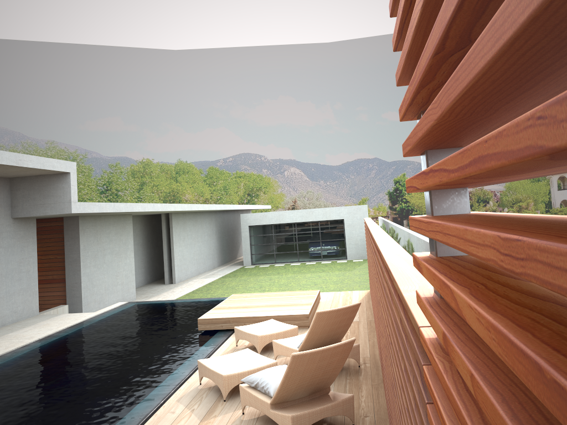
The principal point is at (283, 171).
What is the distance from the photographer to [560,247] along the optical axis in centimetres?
29

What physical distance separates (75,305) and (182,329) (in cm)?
608

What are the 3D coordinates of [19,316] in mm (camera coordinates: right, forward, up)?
(-6015, 11131, -3309)

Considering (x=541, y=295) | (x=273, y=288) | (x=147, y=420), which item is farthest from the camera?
(x=273, y=288)

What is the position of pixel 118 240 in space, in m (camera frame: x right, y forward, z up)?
(-5.39, 16.01, -2.26)

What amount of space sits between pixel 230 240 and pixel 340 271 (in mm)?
10597

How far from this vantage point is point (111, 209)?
500 inches

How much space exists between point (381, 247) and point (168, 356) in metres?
5.19

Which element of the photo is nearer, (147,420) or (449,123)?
(449,123)

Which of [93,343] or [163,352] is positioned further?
[93,343]

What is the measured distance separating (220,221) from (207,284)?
8.48 metres

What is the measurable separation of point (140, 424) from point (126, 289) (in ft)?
39.3

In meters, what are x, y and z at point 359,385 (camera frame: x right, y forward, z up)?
(0.86, 5.56, -2.44)

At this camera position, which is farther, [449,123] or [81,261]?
[81,261]

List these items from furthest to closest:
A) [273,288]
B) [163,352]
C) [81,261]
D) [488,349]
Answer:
[273,288], [81,261], [163,352], [488,349]

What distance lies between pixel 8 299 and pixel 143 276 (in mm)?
10156

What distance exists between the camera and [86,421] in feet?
16.8

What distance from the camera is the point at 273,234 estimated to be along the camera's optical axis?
86.0 ft

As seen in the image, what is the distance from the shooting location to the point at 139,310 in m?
11.4

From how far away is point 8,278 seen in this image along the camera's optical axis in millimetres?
10889

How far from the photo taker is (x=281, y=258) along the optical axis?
26093mm

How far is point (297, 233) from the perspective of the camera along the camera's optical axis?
26016 millimetres

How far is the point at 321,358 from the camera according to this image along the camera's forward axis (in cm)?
436
